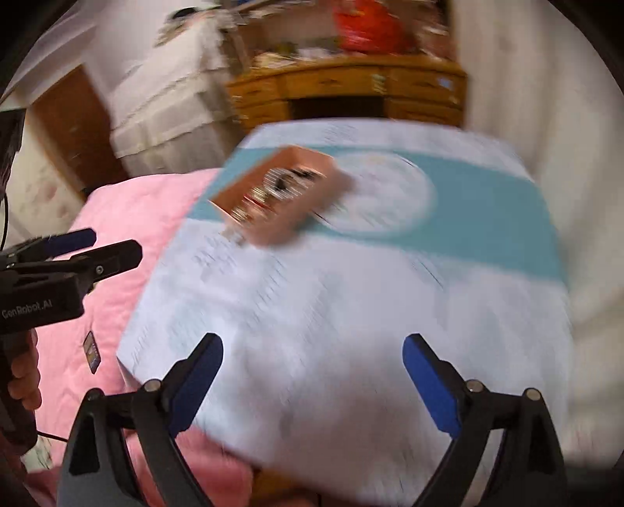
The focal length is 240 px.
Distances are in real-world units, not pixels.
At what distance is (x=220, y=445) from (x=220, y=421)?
31 mm

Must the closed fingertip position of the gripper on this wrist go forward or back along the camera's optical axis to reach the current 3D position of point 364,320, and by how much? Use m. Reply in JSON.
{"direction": "forward", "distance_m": 0.113}

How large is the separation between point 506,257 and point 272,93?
3.946ft

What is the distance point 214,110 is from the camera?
1058 mm

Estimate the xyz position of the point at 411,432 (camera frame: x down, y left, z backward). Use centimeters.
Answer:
(15.3, -9.2, -17.1)

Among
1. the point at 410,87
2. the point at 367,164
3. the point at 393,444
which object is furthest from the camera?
the point at 410,87

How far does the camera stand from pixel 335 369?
0.22 meters

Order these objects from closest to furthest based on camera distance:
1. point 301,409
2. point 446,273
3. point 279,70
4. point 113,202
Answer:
point 301,409
point 446,273
point 279,70
point 113,202

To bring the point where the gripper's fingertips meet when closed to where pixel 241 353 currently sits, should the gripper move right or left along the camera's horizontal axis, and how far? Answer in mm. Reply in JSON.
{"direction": "left", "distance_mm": 82}

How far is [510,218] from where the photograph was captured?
0.854 ft

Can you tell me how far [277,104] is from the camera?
3.266ft

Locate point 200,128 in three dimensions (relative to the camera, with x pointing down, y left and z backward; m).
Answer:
(-0.838, 0.671, -1.127)

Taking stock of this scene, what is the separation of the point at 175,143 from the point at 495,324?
1.82m

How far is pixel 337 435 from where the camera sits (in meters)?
0.18

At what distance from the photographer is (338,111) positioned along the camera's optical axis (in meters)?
0.95

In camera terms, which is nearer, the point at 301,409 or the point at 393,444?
the point at 393,444

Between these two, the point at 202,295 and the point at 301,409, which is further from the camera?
the point at 202,295

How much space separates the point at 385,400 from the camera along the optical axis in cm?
19.5

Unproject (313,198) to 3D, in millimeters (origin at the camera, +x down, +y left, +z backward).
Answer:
(-99, -1, -327)

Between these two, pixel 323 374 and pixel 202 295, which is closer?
pixel 323 374

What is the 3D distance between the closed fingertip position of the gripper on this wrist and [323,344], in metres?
0.12

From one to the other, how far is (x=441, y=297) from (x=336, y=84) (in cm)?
102.7

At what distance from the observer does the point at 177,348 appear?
269mm

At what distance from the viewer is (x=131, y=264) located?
114 mm

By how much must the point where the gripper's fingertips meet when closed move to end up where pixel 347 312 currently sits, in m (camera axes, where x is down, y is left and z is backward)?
(0.010, -0.036, -0.121)

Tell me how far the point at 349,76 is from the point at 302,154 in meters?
0.75
